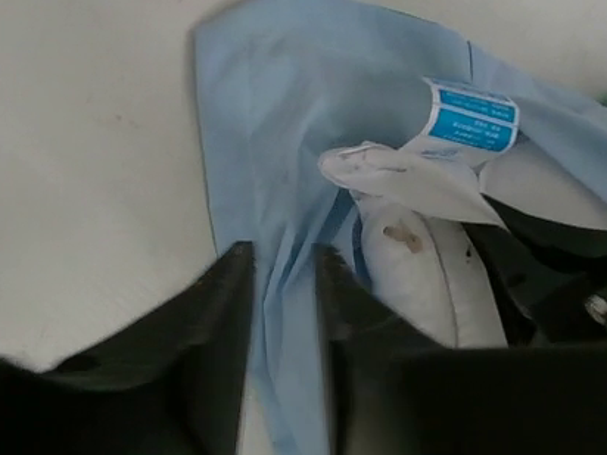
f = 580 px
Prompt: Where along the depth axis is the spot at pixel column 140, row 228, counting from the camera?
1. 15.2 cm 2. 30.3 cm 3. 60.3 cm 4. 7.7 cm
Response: 2

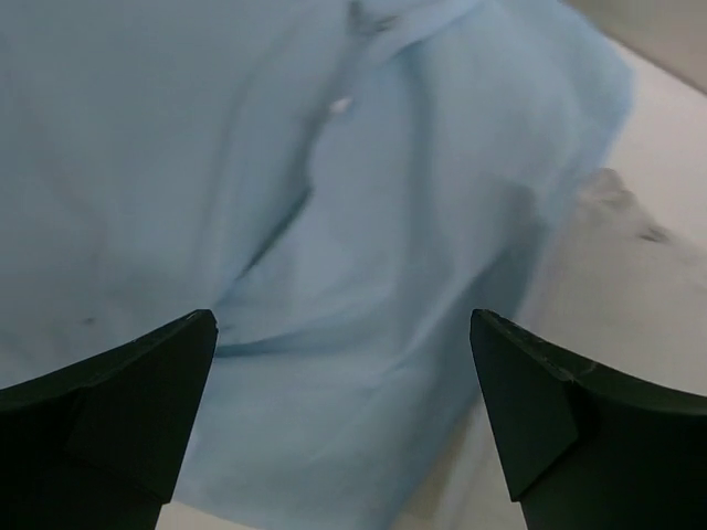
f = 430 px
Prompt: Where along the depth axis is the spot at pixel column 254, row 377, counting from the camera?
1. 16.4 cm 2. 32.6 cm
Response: 2

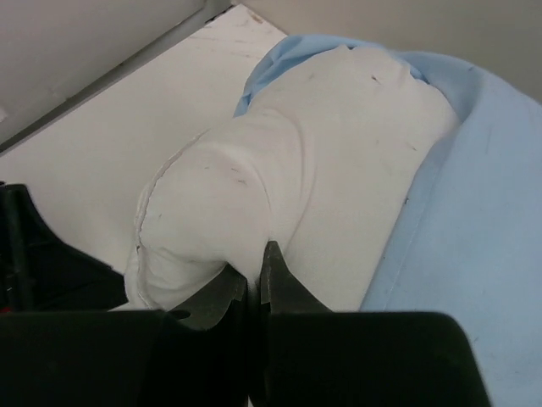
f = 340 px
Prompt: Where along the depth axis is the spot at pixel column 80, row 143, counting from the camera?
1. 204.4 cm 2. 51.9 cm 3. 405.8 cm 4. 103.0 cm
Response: 2

